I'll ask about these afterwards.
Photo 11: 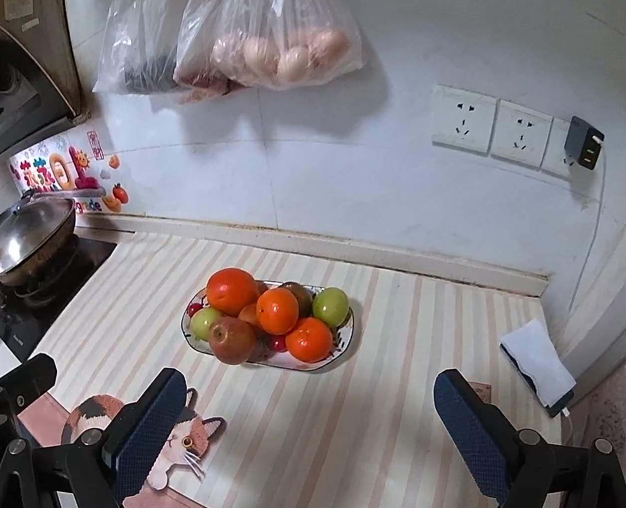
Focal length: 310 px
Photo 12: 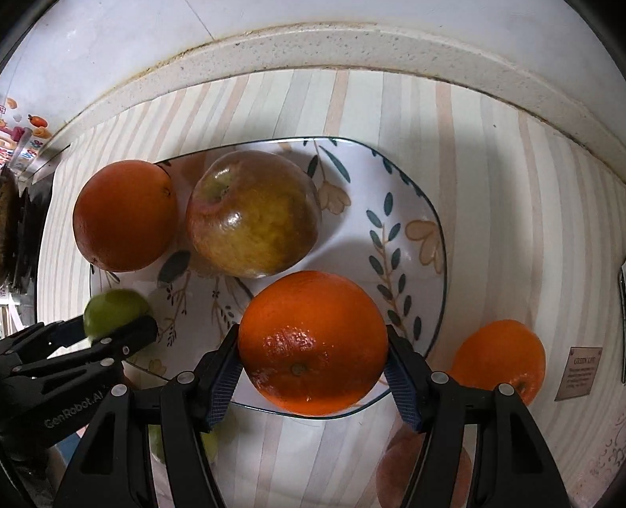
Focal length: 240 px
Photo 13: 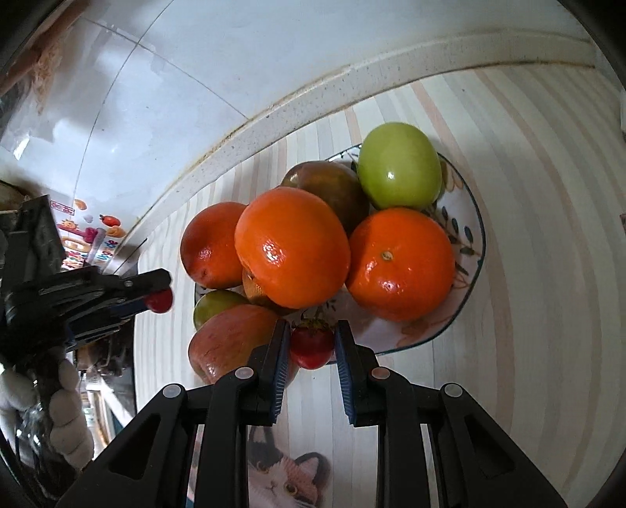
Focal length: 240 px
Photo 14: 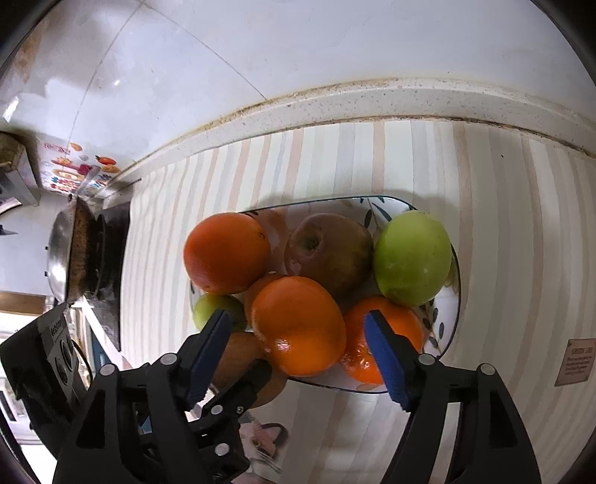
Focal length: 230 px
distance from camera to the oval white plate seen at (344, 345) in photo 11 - 16.6 in
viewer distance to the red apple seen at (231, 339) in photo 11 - 14.5 in
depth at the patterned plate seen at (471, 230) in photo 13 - 4.8 in
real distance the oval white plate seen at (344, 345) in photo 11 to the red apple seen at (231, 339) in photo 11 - 6.3 in
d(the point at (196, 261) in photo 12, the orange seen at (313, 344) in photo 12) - 4.6 in
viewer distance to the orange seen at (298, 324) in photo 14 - 4.4 in
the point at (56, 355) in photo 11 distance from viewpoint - 17.2 in
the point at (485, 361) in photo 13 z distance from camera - 4.6 in
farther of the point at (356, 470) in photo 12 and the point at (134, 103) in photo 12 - the point at (134, 103) in photo 12
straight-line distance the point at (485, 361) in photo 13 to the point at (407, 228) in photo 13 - 4.1 in
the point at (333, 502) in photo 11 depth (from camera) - 10.7 in
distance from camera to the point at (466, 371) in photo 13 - 4.8 in
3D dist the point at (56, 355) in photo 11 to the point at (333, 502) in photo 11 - 23.0 in
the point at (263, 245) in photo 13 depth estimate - 4.1 in
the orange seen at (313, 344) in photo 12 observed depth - 3.1 in
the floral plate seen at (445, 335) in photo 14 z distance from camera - 5.3 in
